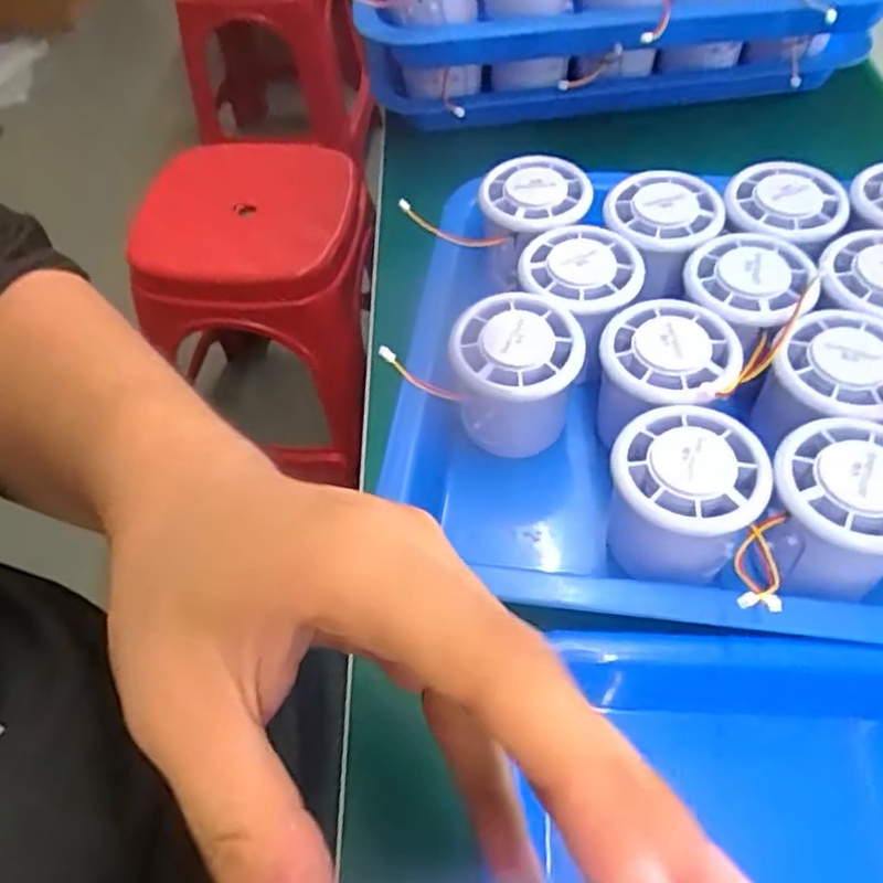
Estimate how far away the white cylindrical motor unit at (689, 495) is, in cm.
29.2
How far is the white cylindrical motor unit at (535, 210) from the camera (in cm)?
39.2
